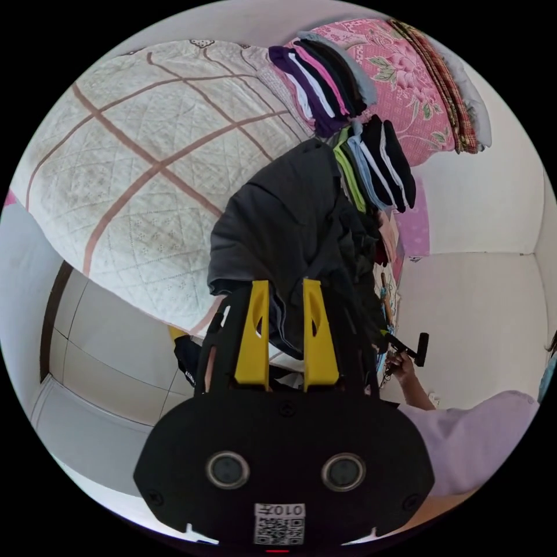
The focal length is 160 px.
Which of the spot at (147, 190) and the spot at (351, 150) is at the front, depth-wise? Going with the spot at (147, 190).
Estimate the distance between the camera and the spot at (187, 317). The camera is 9.1 inches from the spot at (187, 317).
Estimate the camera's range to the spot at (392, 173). Roughly 17.9 inches from the viewpoint.
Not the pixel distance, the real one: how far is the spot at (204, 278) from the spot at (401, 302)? Roughly 90.2 inches in a straight line.
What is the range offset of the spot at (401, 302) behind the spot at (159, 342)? Just about 37.1 inches.
